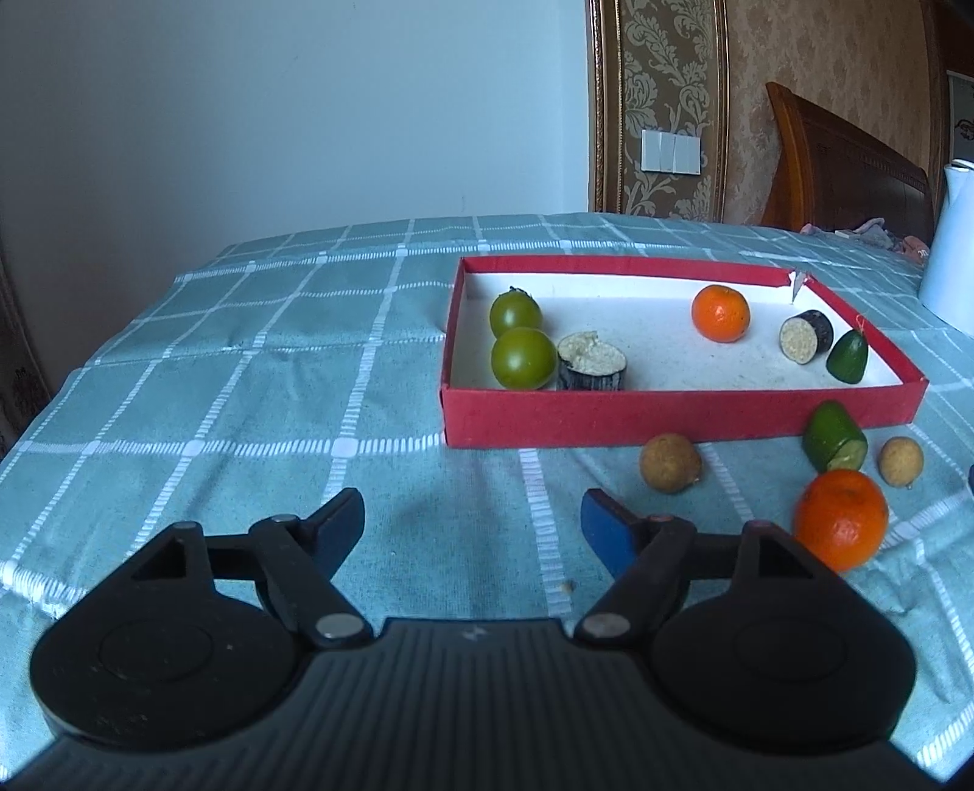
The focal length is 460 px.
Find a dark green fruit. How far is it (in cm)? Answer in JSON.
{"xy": [512, 308], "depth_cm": 26.6}
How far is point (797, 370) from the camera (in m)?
0.256
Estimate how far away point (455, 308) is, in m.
0.274
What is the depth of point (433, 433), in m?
0.220
